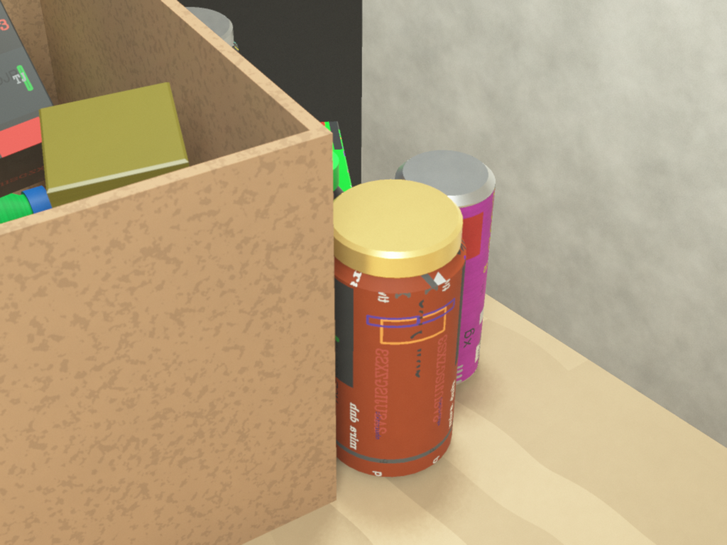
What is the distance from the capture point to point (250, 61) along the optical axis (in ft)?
8.235

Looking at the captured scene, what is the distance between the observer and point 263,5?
274.9 centimetres

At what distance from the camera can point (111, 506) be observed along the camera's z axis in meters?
0.494

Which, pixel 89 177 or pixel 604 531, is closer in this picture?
pixel 89 177

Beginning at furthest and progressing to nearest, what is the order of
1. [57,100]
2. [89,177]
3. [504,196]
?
[504,196], [57,100], [89,177]

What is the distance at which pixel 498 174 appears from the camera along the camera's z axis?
1.154 meters

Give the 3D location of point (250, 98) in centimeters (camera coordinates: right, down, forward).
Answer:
(-5.0, -7.6, 49.2)

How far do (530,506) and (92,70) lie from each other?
1.220 feet

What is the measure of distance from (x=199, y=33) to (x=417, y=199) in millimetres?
128

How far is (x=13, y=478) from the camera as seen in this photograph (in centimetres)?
45.4

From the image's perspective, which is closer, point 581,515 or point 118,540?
point 118,540

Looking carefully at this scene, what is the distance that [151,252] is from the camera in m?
0.431

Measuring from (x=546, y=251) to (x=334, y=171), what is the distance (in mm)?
608

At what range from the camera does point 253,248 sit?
45.8 cm

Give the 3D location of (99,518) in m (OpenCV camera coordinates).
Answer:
(-0.117, 0.109, 0.493)

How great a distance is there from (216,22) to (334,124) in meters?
0.129

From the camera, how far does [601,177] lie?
1.046m
